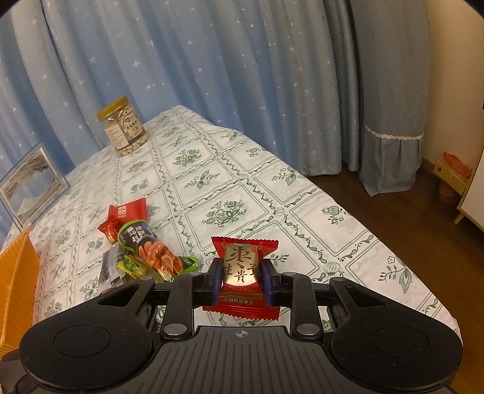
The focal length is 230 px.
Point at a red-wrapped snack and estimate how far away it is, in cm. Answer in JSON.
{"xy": [241, 298], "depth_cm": 12.0}
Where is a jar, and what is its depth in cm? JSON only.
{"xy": [125, 130], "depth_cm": 47.6}
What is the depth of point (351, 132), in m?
1.12
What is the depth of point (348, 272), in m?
0.17
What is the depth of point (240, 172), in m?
0.31
